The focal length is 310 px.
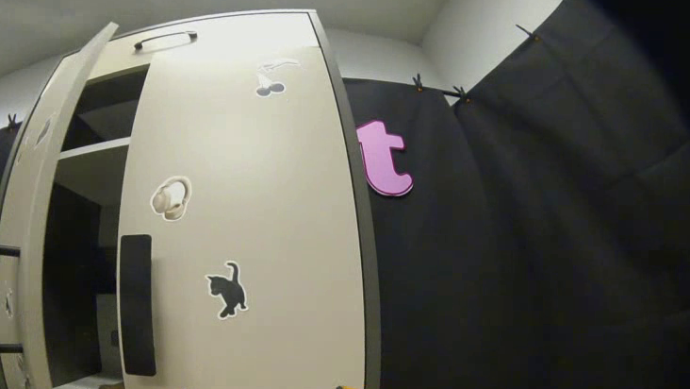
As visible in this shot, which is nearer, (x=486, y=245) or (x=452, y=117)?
(x=486, y=245)

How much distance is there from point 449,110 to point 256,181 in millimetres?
1008

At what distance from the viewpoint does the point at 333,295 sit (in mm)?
284

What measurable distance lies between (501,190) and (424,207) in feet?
0.941

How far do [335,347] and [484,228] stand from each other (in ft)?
2.515

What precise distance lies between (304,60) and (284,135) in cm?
18.1

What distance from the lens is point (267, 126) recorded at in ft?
1.175

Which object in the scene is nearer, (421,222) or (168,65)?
(168,65)

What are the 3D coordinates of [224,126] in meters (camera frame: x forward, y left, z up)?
(0.347, 0.142, 0.100)

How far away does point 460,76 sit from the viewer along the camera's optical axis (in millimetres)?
1636

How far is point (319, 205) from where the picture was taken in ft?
1.056

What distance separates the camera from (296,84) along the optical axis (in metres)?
0.404

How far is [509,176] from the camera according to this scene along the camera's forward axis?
88.4 centimetres

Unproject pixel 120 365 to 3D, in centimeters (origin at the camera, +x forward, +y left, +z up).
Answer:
(40.1, 45.8, -40.3)

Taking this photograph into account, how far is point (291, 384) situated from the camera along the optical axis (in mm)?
237

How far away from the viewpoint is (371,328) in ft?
0.916

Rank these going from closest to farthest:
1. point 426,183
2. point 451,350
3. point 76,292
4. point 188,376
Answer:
point 188,376
point 76,292
point 451,350
point 426,183
